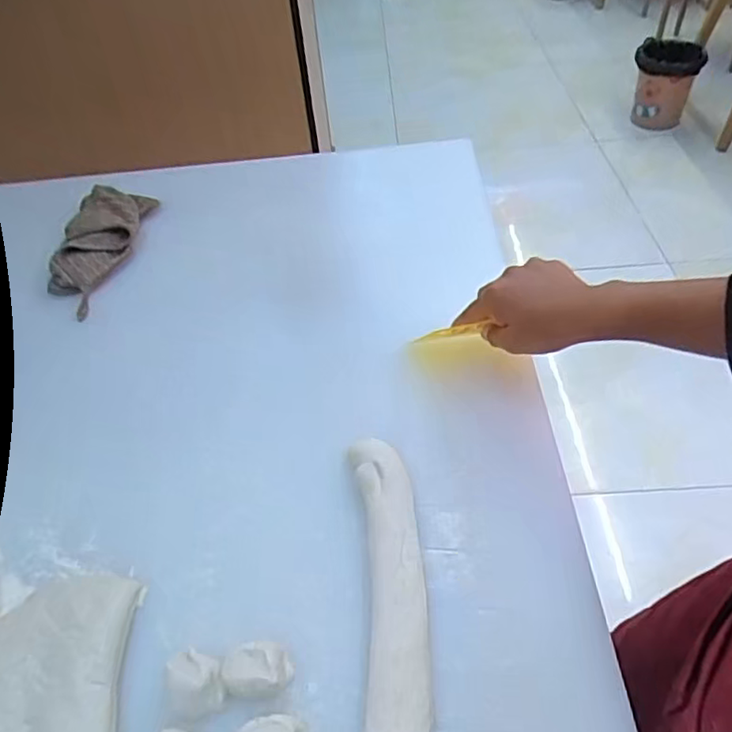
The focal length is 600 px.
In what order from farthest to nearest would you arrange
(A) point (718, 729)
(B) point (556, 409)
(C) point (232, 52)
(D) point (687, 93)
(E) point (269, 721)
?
(D) point (687, 93), (C) point (232, 52), (B) point (556, 409), (E) point (269, 721), (A) point (718, 729)

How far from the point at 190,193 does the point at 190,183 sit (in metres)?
0.026

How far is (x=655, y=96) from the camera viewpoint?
6.998 ft

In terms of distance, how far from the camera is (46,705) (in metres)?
0.377

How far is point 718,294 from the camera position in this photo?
0.409 metres

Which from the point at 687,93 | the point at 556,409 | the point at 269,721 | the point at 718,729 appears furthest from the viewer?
the point at 687,93

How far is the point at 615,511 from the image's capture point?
4.398ft

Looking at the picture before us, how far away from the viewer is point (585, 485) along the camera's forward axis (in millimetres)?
1336

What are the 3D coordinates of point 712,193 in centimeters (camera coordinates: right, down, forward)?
(114.6, -57.1, 198.4)

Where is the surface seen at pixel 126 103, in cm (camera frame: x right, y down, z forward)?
(-66.0, -72.4, 165.7)

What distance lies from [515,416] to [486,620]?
0.199 meters

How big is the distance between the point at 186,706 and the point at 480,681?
18.8cm

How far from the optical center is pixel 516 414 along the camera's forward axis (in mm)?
553

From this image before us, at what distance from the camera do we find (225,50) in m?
1.528

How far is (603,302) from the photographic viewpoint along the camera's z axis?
17.45 inches

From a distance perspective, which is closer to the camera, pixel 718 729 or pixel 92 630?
pixel 718 729

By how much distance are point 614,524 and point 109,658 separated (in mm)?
1196

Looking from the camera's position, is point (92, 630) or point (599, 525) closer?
point (92, 630)

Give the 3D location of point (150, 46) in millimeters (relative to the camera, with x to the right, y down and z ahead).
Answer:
(-534, -793, 1487)

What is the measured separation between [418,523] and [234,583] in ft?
0.467

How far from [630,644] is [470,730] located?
28.2 cm

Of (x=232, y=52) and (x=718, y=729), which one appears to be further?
(x=232, y=52)

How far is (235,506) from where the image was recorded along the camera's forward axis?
0.491 meters
